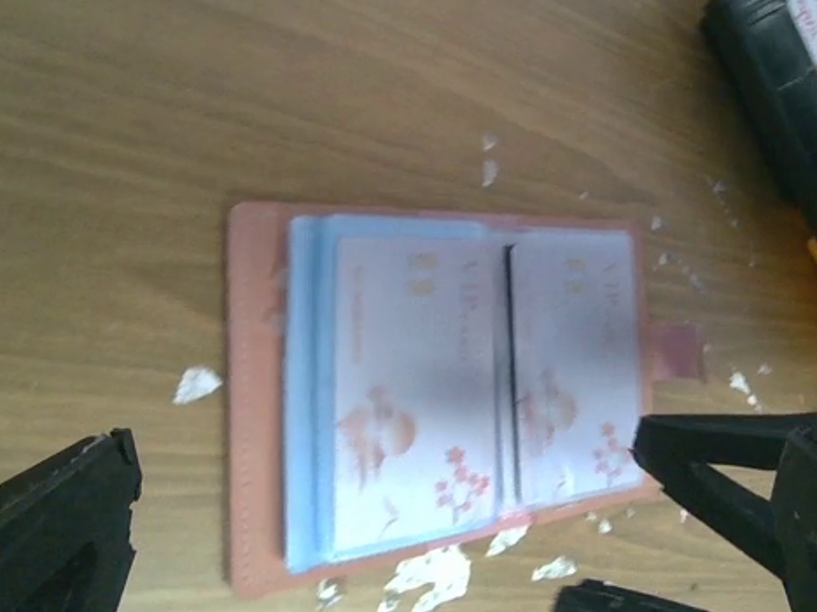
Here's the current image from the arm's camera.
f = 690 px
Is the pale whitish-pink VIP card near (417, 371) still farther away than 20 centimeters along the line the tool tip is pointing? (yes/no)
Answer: No.
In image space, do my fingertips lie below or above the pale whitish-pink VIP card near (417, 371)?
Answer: Below.
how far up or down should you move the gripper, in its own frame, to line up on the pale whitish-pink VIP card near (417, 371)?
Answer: Down 5.3 centimeters.
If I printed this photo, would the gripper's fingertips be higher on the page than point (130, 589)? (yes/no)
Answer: Yes.
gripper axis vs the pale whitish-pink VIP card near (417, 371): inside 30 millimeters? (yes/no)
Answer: No.
